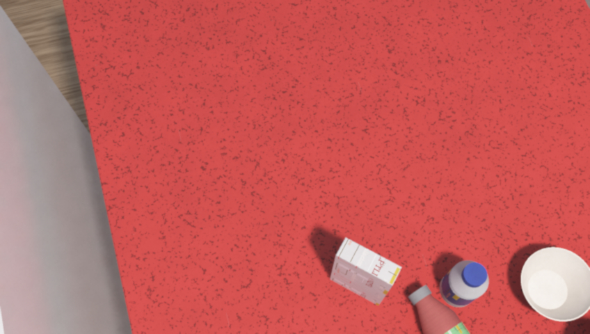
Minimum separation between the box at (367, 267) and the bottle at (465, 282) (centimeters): 7.5
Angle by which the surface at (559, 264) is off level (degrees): 61
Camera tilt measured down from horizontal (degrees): 69
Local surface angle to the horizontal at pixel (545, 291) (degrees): 0
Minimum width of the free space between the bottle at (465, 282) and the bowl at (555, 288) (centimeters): 4.9
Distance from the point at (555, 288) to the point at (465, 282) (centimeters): 17.1
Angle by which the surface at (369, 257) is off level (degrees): 0
